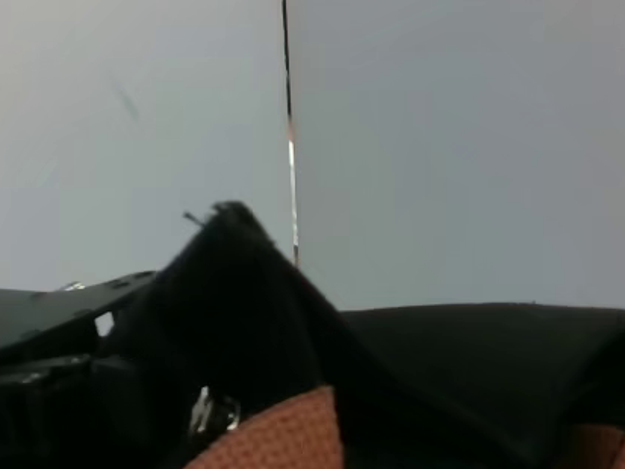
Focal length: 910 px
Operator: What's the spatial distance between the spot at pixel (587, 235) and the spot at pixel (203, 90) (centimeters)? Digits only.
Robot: 39.9
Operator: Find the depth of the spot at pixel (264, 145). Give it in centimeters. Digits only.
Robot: 88.3
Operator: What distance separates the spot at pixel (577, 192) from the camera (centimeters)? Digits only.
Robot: 61.1
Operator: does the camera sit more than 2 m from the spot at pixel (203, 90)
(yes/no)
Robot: No
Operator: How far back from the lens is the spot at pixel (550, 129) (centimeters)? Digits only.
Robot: 63.2
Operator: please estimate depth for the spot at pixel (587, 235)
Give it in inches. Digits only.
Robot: 23.8
